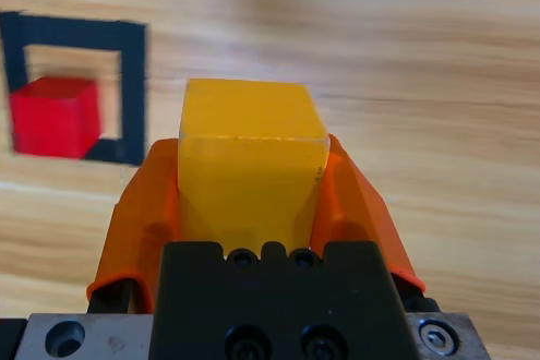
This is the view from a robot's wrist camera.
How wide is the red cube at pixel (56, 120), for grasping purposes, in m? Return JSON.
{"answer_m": 0.053}
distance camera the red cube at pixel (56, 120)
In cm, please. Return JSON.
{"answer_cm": 25.8}
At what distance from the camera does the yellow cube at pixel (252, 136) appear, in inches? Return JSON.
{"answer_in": 4.5}
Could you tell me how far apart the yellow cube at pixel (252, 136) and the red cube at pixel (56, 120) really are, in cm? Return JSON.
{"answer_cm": 18.1}
